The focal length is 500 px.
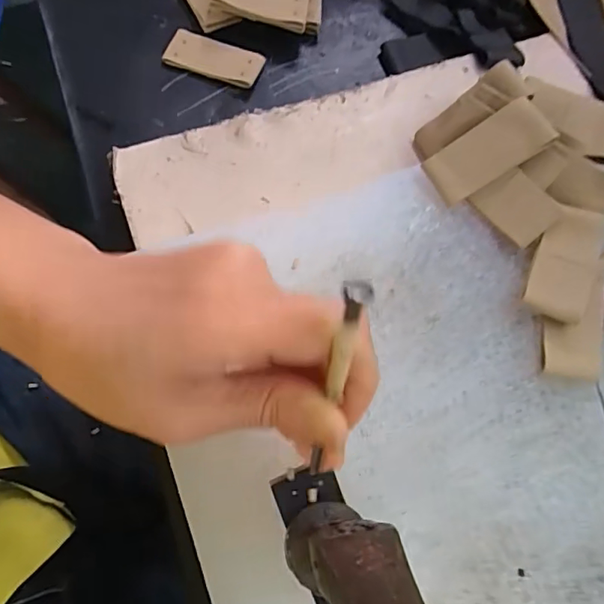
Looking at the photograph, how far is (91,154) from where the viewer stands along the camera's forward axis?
11.98 inches

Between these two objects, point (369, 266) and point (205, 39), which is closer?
point (369, 266)

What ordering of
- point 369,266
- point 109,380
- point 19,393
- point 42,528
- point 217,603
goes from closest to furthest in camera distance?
point 109,380 < point 217,603 < point 369,266 < point 42,528 < point 19,393

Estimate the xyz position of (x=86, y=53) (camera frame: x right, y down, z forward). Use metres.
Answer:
(-0.144, -0.166, 0.335)

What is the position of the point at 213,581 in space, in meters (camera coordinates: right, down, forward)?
(-0.035, 0.112, 0.201)

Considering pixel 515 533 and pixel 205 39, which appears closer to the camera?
pixel 515 533

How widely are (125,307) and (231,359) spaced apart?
0.035m

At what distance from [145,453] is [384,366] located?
191 mm

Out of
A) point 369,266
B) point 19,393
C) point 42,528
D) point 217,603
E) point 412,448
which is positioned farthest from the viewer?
point 19,393

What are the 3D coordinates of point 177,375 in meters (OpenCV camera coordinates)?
(-0.037, 0.022, 0.149)

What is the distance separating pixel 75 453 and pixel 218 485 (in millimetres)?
162

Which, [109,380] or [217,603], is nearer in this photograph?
[109,380]

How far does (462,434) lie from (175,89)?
0.270 metres

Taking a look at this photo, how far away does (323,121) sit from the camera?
0.982ft

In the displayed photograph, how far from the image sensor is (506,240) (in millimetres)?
259

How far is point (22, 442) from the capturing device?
0.320 meters

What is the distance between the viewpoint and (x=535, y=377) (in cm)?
23.7

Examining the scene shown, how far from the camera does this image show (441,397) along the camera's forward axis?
0.764 feet

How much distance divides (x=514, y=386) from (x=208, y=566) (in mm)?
157

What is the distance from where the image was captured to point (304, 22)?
1.084 ft

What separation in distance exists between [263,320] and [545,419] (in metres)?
0.163

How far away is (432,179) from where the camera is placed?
0.263 m

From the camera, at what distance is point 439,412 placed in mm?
231
